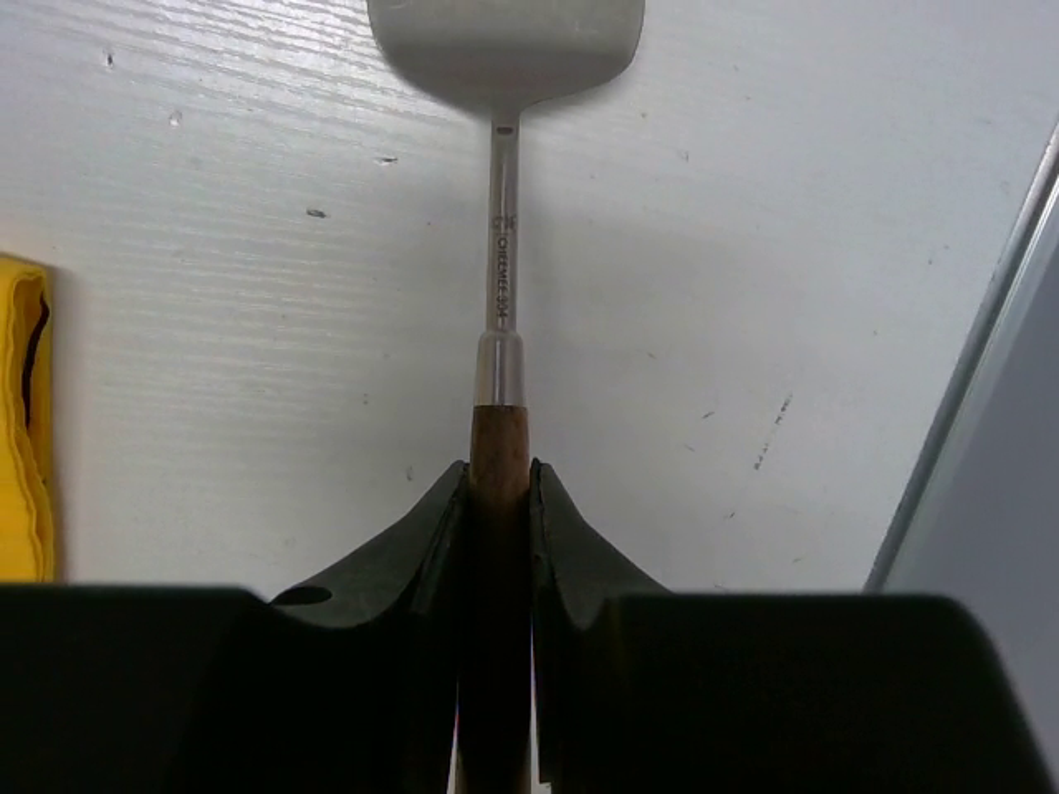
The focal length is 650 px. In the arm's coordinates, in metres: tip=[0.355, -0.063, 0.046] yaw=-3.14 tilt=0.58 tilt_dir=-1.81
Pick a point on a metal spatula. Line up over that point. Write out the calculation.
Metal spatula: at (493, 58)
Going straight down, the gripper lands at: (502, 478)
Gap right in the picture ≈ 0.001 m
Gap up in the picture ≈ 0.091 m
Picture right, in the arm's axes = (cos(yaw), sin(yaw)) = (cos(-3.14), sin(-3.14)) = (-1.000, -0.002)
Picture up, in the arm's axes = (-sin(yaw), cos(yaw)) = (0.002, -1.000)
Move = gap right × picture right + gap up × picture up = 0.001 × (-1.000, -0.002) + 0.091 × (0.002, -1.000) = (-0.001, -0.091) m
New position = tip + move = (0.355, -0.063) + (-0.001, -0.091) = (0.354, -0.154) m
Length of the move = √((-0.001)² + (-0.091)²) = 0.091 m
Lined up to begin with (within 0.02 m)? 0.091 ≥ 0.02, so no
